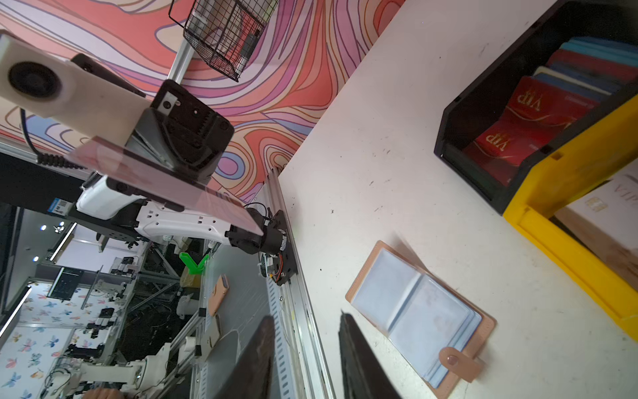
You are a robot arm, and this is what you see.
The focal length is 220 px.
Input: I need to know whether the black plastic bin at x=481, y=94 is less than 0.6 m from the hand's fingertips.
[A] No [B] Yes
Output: B
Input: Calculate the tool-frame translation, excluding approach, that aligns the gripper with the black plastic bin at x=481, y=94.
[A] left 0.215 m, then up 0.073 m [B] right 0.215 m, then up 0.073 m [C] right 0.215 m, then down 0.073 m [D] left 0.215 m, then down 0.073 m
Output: B
